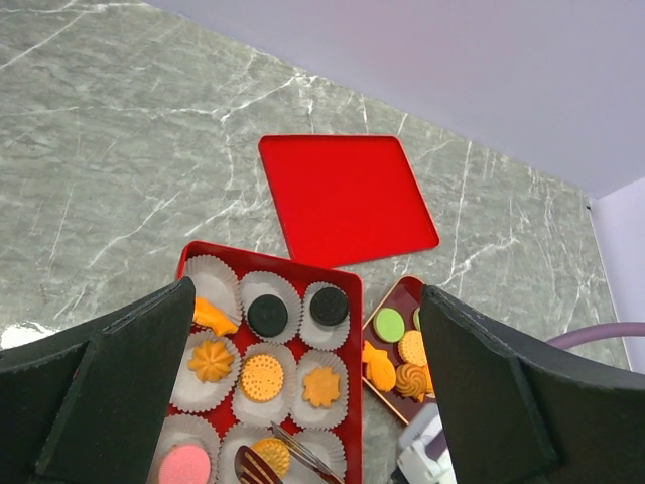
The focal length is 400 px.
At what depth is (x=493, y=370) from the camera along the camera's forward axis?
0.277 feet

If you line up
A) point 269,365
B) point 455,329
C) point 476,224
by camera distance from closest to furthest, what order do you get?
point 455,329 → point 269,365 → point 476,224

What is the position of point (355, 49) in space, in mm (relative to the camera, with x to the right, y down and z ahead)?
(53, -303, 610)

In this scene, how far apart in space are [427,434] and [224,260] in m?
0.281

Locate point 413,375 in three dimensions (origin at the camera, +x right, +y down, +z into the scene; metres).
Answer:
(0.113, 0.160, 0.480)

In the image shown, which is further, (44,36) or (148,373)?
(44,36)

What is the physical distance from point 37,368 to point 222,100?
53.2cm

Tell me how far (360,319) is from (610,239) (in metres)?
0.724

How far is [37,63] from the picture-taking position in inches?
17.86

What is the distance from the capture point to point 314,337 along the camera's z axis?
455 mm

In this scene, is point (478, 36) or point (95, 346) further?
point (478, 36)

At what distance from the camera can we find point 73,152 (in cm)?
43.2

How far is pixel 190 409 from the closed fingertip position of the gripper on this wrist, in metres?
0.281

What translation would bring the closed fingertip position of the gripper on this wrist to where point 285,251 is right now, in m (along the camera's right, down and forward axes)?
(-0.039, -0.009, 0.349)

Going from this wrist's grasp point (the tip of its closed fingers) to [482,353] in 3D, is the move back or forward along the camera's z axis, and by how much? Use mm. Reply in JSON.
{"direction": "back", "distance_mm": 59}

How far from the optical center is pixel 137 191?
0.446 m

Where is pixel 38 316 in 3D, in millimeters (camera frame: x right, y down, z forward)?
(-262, 66, 362)

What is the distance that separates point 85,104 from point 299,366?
39.3 centimetres

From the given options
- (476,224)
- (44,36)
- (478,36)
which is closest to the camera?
(44,36)

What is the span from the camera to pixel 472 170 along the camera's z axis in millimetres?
725

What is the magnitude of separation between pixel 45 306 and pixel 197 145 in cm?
24.9

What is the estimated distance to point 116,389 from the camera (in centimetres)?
9.5

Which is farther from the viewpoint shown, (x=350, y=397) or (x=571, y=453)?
(x=350, y=397)

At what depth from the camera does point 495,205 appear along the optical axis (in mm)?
715

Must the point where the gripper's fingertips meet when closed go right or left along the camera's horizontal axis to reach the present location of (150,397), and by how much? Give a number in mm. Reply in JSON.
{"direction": "left", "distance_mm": 43}

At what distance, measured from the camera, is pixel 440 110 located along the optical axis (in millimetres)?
706

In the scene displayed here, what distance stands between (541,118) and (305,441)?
672mm
